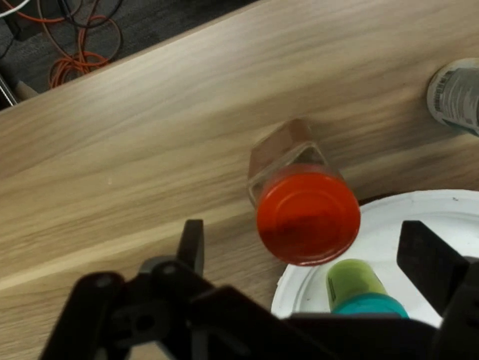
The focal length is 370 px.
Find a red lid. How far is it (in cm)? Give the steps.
Position in the image: (308, 211)
Opposite edges: (257, 218), (359, 218)
Size in the image = 359 − 257 = 102 px
Physical size ≈ 4.3 cm
Depth = focal length × physical size / size in the image = 370 × 4.3 / 102 = 15.6 cm
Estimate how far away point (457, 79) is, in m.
0.201
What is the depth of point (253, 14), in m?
0.227
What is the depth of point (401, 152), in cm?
24.9
